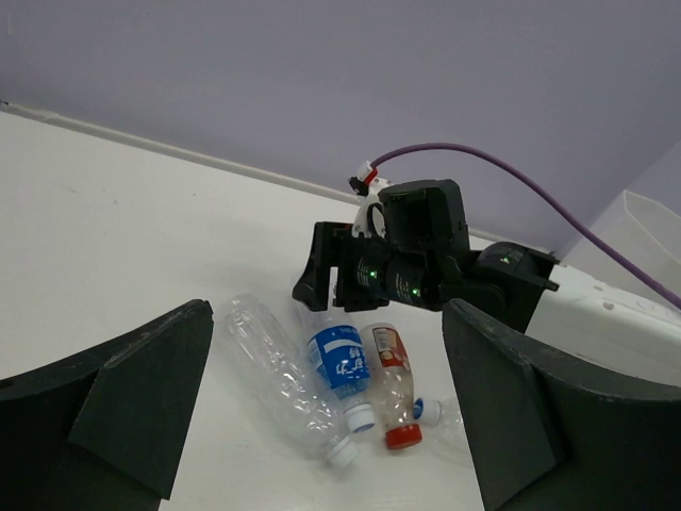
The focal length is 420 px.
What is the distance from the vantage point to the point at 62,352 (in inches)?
15.63

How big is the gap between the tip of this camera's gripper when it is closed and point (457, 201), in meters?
0.257

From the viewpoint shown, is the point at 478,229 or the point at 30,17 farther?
the point at 478,229

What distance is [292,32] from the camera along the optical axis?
0.605 meters

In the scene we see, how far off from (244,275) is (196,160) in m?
0.268

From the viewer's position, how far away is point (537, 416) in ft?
0.264

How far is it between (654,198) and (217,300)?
0.899 meters

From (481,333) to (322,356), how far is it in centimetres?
38.1

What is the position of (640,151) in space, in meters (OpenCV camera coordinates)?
(0.618, -0.229, 0.858)

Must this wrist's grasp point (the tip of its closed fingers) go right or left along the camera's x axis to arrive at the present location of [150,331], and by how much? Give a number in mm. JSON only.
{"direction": "left", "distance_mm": 45}

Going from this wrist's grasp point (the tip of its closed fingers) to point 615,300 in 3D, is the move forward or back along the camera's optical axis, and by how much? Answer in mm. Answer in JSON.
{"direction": "forward", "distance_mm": 167}

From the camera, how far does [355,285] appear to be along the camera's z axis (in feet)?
1.507

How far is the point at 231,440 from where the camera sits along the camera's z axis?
0.407 m

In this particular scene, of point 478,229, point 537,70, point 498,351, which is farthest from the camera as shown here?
point 478,229

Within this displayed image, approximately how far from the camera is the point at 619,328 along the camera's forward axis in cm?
30.9

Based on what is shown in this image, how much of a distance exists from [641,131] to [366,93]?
1.866ft

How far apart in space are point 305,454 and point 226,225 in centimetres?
34.2

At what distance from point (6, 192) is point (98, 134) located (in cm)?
19.5

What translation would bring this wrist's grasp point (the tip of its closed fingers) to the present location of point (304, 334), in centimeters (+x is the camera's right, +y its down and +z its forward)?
(-4.4, 7.8, 38.5)

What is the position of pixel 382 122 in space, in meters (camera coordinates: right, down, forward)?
(0.069, -0.245, 0.736)

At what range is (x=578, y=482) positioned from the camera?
0.229 feet

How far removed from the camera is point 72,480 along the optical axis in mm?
73

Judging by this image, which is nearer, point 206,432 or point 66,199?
point 206,432

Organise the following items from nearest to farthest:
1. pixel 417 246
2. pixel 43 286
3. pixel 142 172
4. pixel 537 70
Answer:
pixel 417 246 → pixel 43 286 → pixel 142 172 → pixel 537 70

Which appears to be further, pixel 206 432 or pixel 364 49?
pixel 364 49

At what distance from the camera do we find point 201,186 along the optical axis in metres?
0.653

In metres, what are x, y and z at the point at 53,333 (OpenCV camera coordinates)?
(-0.286, 0.071, 0.406)
